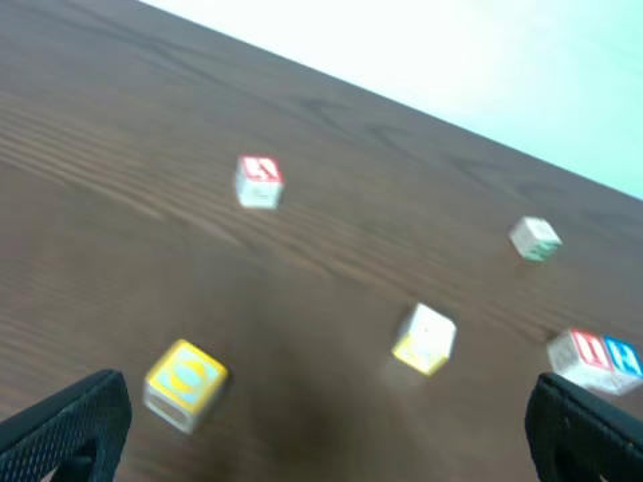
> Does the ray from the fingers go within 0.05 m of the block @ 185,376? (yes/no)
No.
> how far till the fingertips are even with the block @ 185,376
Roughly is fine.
Approximately 0.10 m.
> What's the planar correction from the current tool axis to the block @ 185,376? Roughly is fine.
0.07 m to the left, 0.09 m down.
